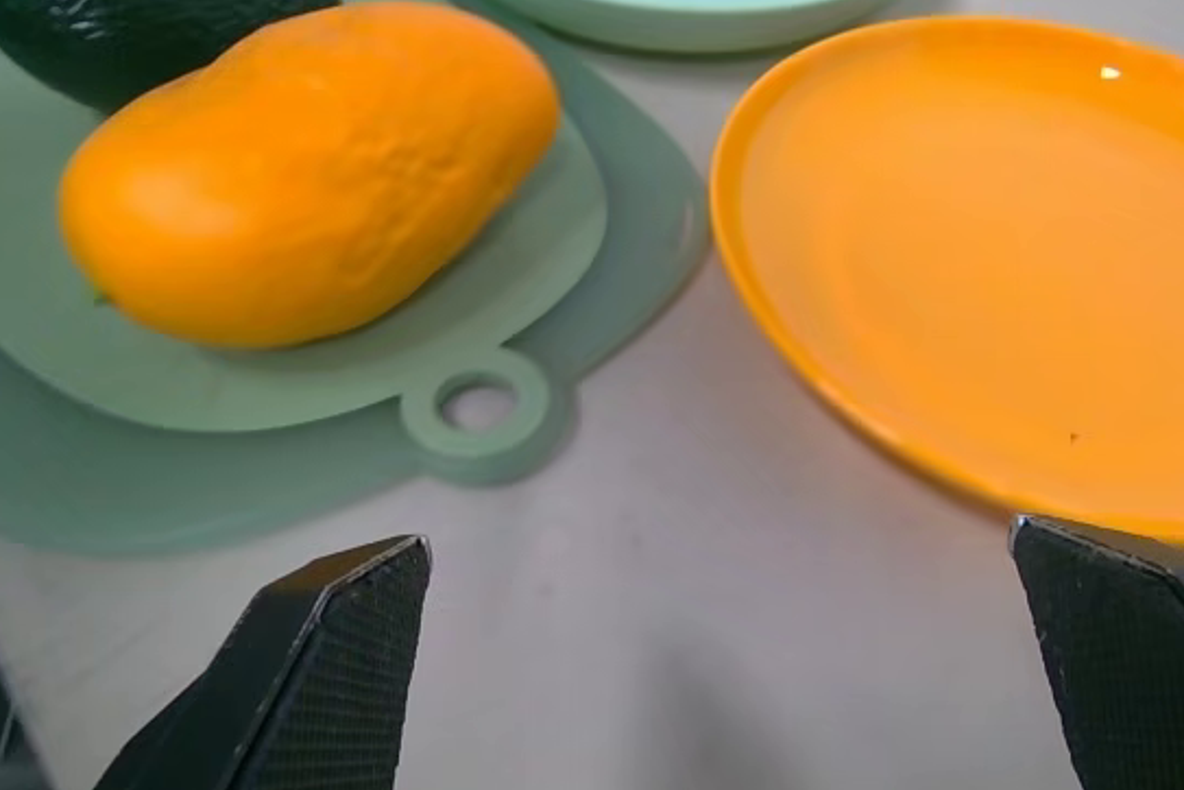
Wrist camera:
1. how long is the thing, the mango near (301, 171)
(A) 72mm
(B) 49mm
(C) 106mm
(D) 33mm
C
